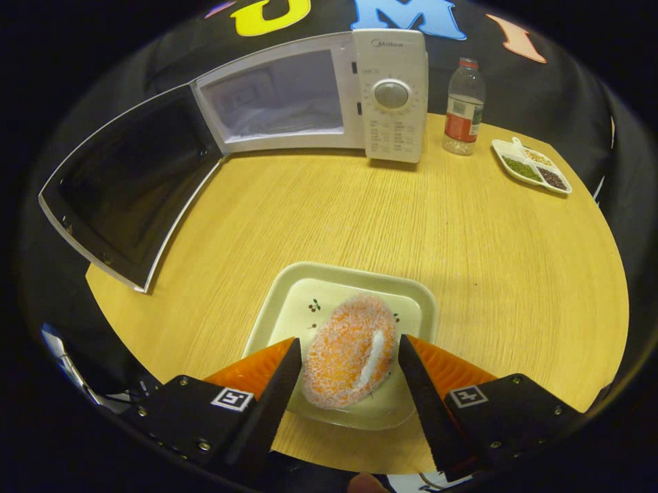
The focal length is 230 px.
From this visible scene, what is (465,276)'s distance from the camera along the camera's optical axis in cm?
18.5

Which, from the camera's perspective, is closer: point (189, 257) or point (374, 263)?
point (374, 263)

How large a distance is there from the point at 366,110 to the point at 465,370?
1.021 ft

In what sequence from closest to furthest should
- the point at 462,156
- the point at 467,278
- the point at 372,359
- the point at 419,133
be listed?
the point at 372,359
the point at 467,278
the point at 419,133
the point at 462,156

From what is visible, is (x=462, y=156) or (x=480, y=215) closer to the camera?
(x=480, y=215)

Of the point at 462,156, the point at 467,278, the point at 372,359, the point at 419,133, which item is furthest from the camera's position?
the point at 462,156

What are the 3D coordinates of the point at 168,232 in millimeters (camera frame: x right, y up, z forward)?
(-256, 27, 279)

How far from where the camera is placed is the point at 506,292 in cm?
16.3

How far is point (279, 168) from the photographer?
34.9cm

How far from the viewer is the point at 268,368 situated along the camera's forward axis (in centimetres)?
10.1

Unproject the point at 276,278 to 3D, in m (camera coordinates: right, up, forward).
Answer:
(-0.052, -0.035, 0.210)

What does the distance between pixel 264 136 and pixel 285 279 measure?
315mm

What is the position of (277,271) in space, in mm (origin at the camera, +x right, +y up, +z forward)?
(-55, -30, 229)

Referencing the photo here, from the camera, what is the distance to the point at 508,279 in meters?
0.169

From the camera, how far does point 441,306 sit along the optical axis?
0.573 feet

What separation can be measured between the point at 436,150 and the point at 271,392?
42.3cm

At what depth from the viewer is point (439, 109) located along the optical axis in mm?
414

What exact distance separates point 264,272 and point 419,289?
161mm

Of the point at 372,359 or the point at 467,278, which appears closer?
the point at 372,359

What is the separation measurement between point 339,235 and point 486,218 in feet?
0.613

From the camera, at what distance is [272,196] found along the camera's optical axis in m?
0.306

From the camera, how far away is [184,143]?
11.38 inches

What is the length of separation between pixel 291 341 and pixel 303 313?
5.8 cm
